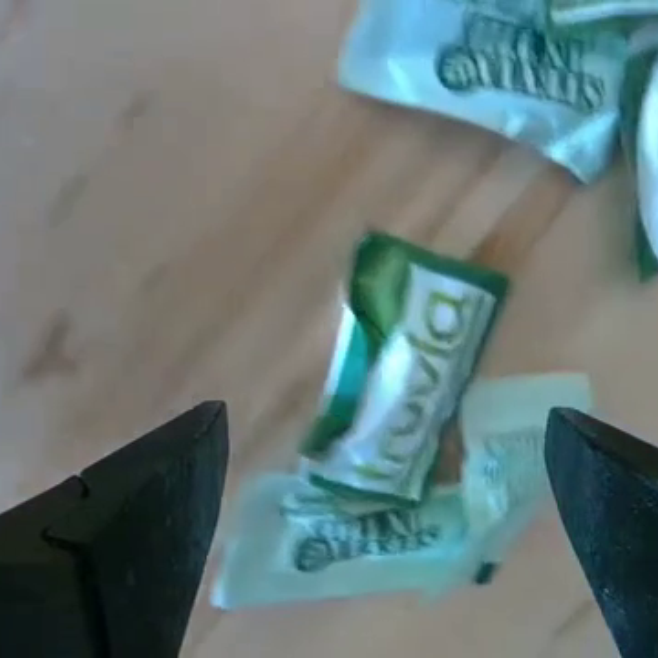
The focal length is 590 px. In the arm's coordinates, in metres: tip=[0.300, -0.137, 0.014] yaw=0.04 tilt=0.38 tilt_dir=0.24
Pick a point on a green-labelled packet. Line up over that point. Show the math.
Green-labelled packet: pixel (424, 300)
Going straight down, the gripper lands at: (372, 415)
Error right in the picture: about 0.011 m
Error up in the picture: about 0.023 m
Picture right, in the arm's axes = (cos(yaw), sin(yaw)) = (cos(0.04), sin(0.04)) = (0.999, 0.040)
Picture up, in the arm's axes = (-sin(yaw), cos(yaw)) = (-0.040, 0.999)
Move = error right * picture right + error up * picture up = 0.011 * (0.999, 0.040) + 0.023 * (-0.040, 0.999) = (0.010, 0.023) m
Goal = tip + move = (0.300, -0.137) + (0.010, 0.023) = (0.310, -0.114) m
Length of the move = sqrt(0.010^2 + 0.023^2) = 0.025 m
Lined up already (within 0.02 m)? 0.025 >= 0.02, so no
